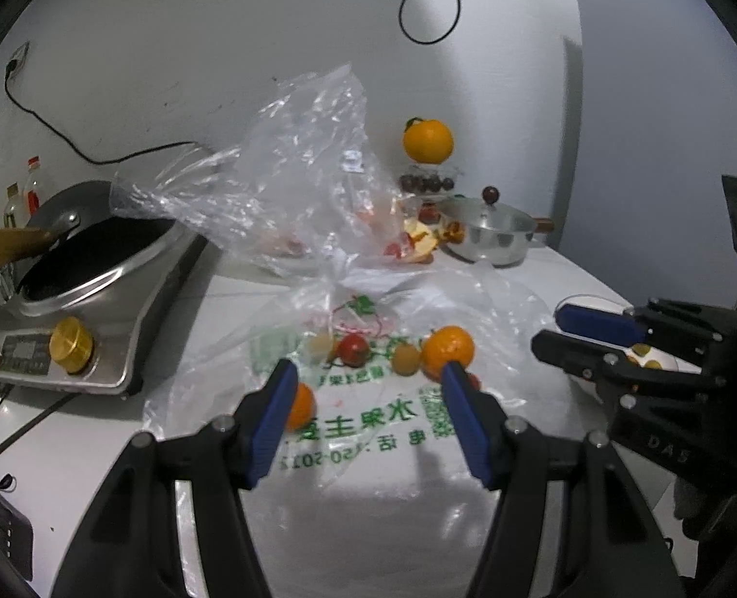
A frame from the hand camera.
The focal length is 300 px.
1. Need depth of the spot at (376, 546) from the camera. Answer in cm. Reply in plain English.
12.6 centimeters or so.
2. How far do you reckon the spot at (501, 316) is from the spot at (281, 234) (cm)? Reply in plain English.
Looks like 25.1 centimeters.
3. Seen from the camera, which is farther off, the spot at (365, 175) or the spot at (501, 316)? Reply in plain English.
I'd go with the spot at (365, 175).
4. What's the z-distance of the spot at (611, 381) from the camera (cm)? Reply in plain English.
The depth is 8.8 centimeters.
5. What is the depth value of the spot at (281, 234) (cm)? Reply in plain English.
I'd say 32.9 centimeters.
